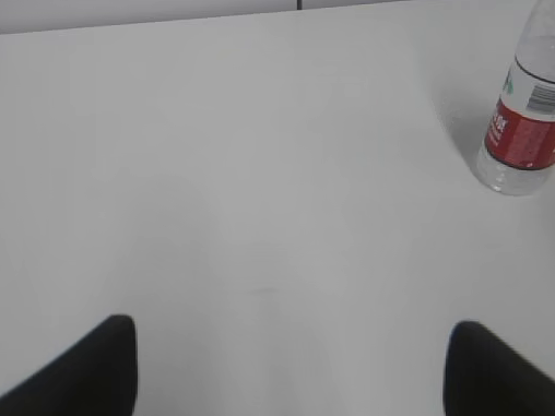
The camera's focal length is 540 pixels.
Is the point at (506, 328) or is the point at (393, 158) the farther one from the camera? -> the point at (393, 158)
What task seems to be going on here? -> The gripper may be about to reach for something on the table, but the photo doesn't make the task clear.
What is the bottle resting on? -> A white tabletop.
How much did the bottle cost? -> Can't tell from the photo.
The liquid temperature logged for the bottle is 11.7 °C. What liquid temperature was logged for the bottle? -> The logged liquid temperature is 11.7 °C.
